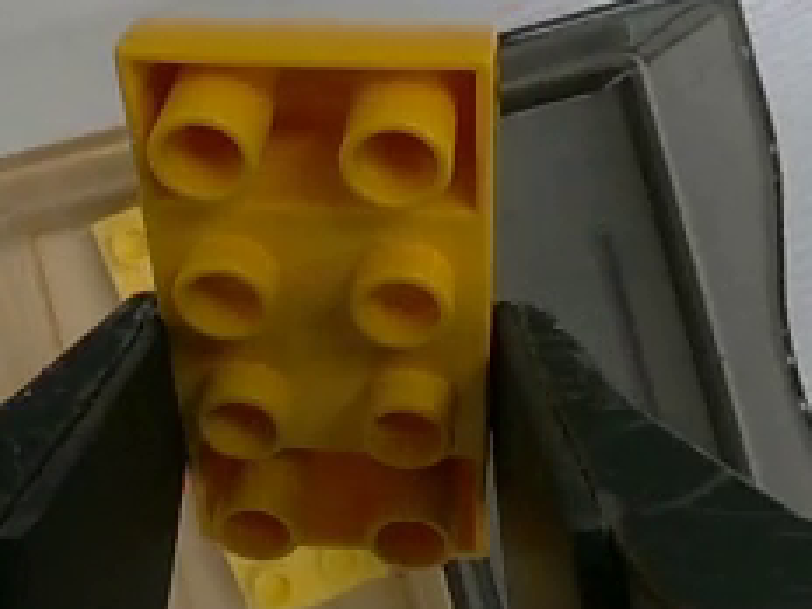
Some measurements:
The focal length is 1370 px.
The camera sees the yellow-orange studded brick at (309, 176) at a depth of 4.7 in.
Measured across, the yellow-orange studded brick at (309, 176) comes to 1.2 in.
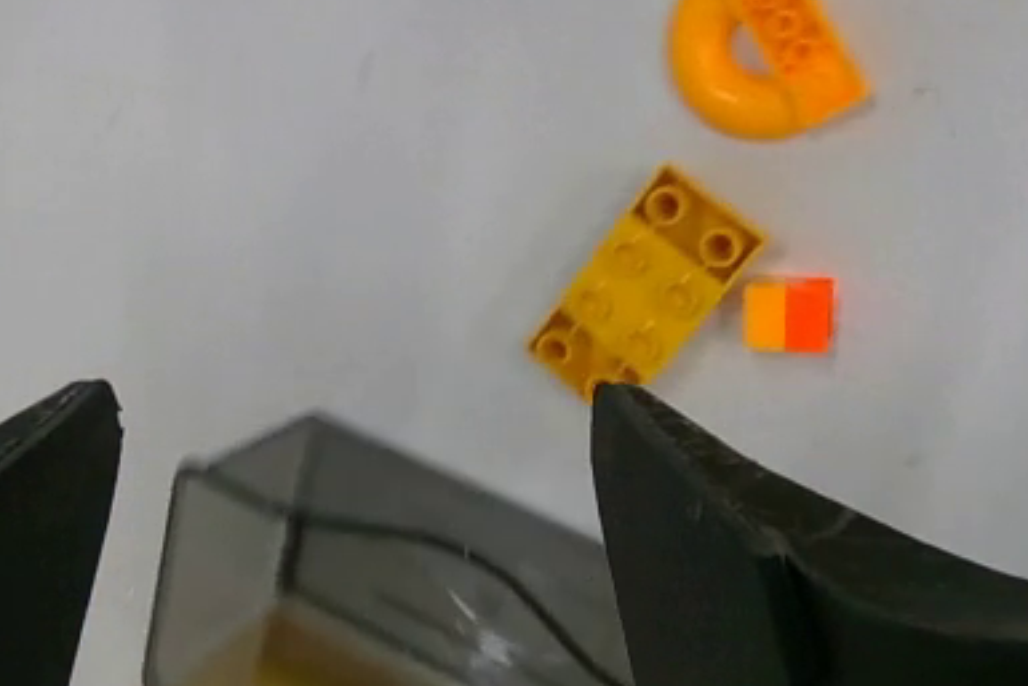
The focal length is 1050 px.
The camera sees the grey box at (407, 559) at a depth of 13.0 in.
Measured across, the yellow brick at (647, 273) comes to 1.2 in.
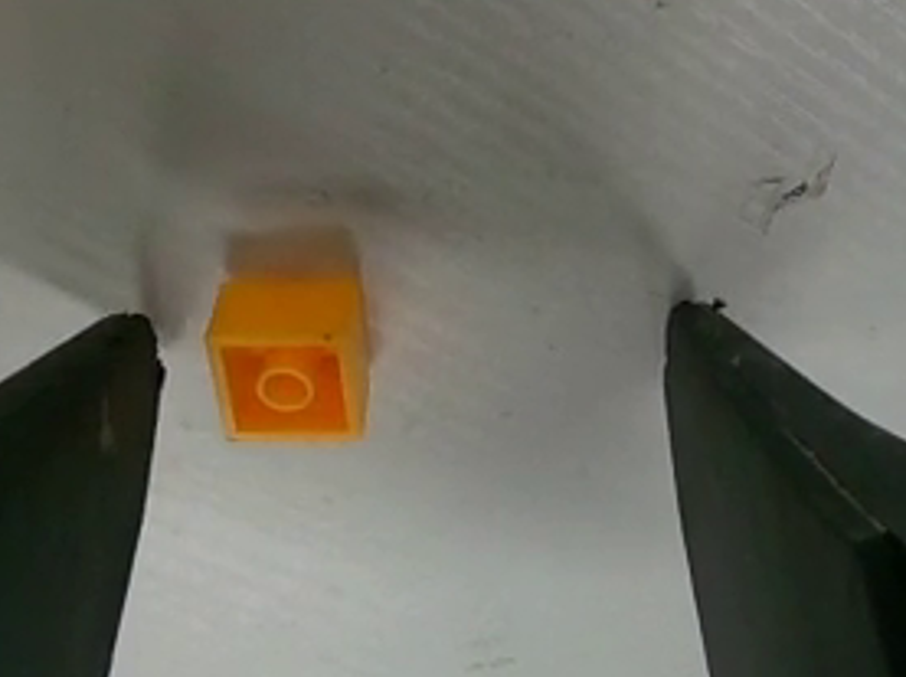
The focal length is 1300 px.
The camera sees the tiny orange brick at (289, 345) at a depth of 5.6 in.
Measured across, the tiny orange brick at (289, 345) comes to 0.7 in.
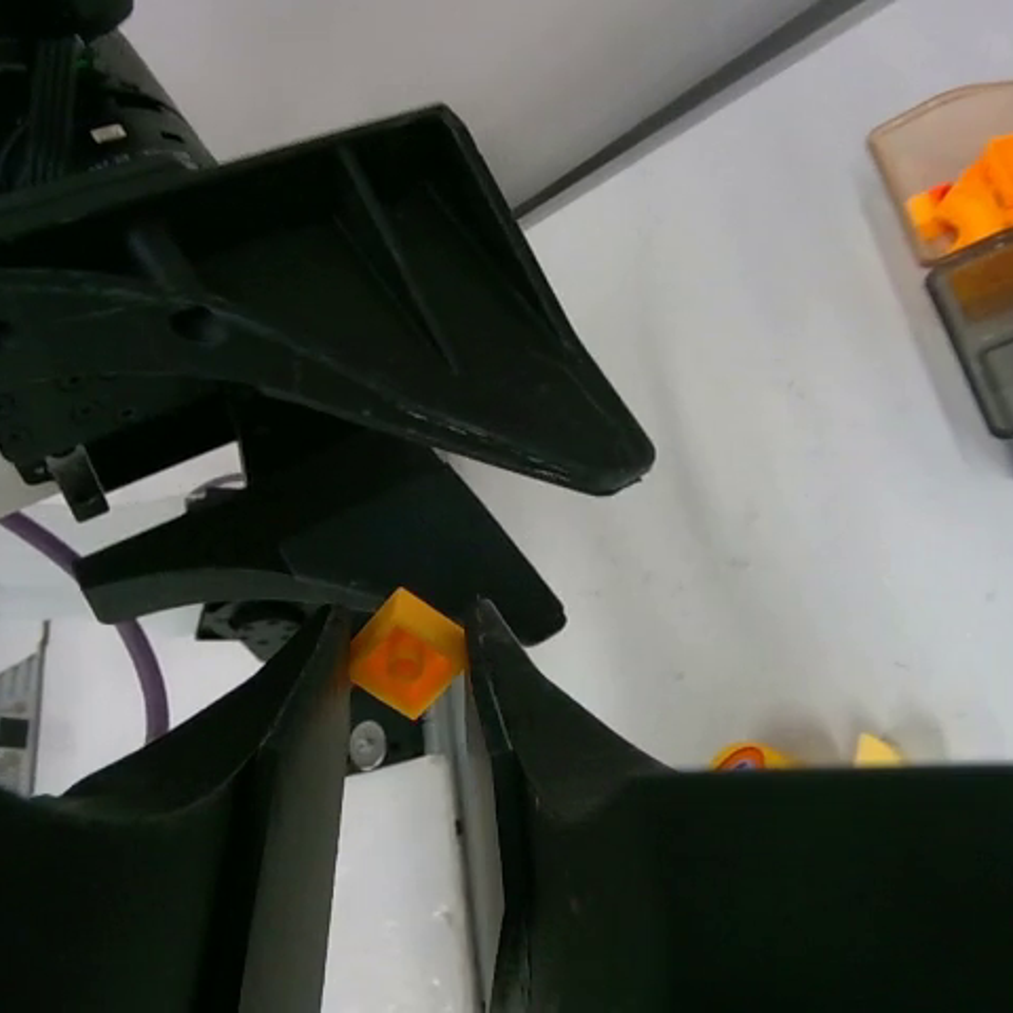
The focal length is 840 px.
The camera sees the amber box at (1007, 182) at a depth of 14.3 in.
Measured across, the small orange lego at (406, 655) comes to 0.7 in.
